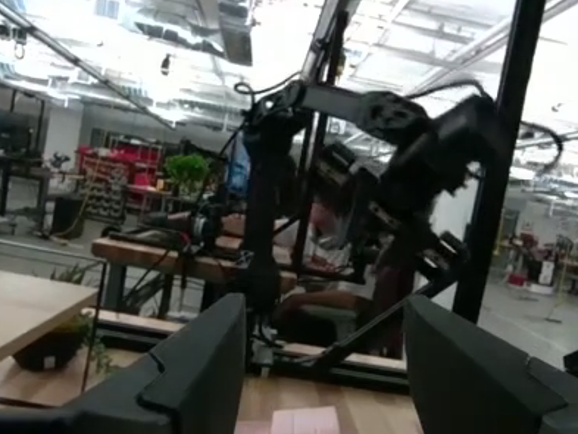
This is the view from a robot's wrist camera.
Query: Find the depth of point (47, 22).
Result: 4759 mm
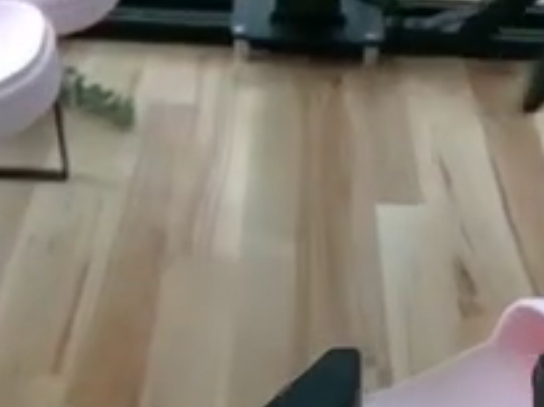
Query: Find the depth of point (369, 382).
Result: 456 mm
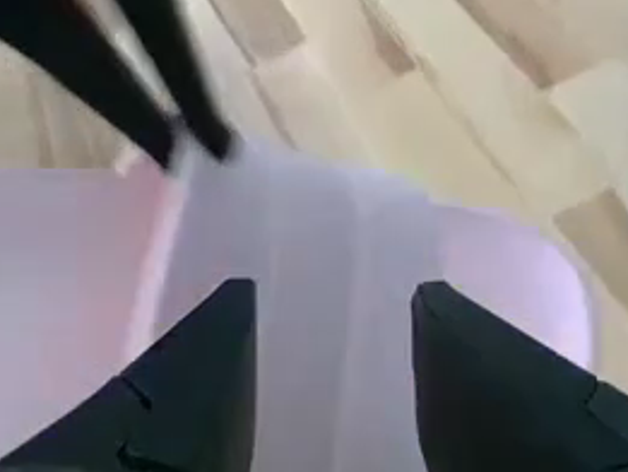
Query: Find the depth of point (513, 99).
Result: 416 mm
